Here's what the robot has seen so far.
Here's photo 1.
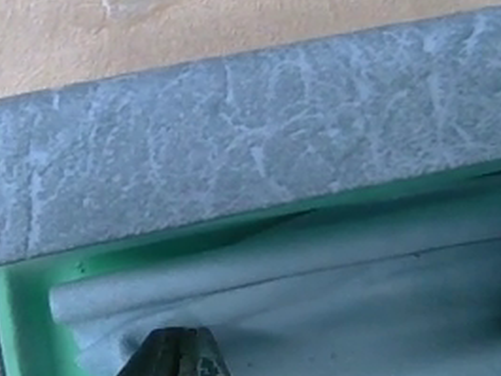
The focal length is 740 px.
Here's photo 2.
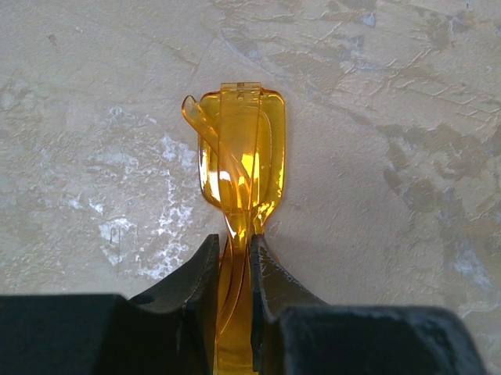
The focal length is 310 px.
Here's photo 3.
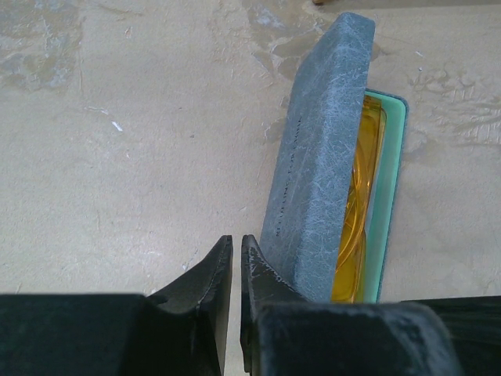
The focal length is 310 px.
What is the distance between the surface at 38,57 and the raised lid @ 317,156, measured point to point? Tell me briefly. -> Measured point to point, the surface at 38,57 and the raised lid @ 317,156 are 21.9 cm apart.
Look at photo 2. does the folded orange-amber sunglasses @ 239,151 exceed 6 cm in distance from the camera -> yep
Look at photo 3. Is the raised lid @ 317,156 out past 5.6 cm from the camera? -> yep
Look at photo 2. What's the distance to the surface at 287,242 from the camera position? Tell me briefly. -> Along the camera's viewing axis, the surface at 287,242 is 16.0 cm out.
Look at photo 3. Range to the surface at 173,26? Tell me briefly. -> The camera is separated from the surface at 173,26 by 22.8 cm.
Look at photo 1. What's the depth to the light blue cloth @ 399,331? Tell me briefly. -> The light blue cloth @ 399,331 appears at a camera distance of 15.4 cm.
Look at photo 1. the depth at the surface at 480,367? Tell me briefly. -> Relative to the camera, the surface at 480,367 sits at a depth of 15.5 cm.
